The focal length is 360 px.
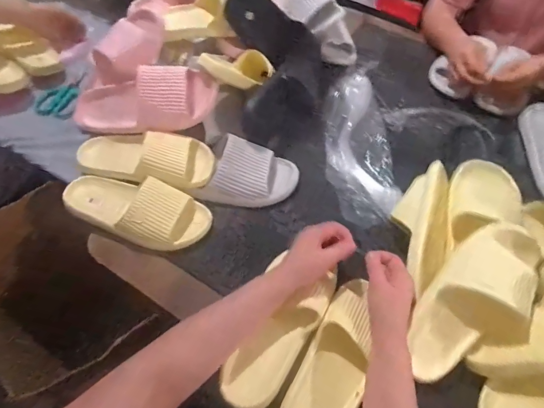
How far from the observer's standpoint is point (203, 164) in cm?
66.2

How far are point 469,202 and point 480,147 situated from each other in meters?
0.220

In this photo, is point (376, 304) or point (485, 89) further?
point (485, 89)

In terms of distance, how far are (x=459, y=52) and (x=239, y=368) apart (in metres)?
0.781

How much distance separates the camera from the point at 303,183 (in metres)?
0.680

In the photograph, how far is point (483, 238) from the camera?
512 millimetres

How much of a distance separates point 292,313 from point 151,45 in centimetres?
56.1

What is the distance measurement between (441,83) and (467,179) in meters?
0.374

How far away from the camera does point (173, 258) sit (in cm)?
57.7

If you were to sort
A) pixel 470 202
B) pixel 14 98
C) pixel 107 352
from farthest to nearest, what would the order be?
1. pixel 14 98
2. pixel 470 202
3. pixel 107 352

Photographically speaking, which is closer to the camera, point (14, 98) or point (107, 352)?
point (107, 352)

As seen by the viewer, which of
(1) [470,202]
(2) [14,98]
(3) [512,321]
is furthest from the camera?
(2) [14,98]

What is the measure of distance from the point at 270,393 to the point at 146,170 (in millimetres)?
384

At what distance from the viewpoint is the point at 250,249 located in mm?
616

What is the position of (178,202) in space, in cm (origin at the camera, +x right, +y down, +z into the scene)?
(-15.4, -0.3, 58.6)

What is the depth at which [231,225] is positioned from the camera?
620mm

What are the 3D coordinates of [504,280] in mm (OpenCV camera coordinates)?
(320, 106, 490)

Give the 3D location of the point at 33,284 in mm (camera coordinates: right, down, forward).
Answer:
(-396, 134, 592)

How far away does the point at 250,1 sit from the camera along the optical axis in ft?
2.195

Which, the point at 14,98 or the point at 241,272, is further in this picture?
the point at 14,98

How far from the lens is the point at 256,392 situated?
1.512 ft

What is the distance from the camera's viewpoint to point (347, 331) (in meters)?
0.473

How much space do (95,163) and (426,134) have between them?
2.220 ft
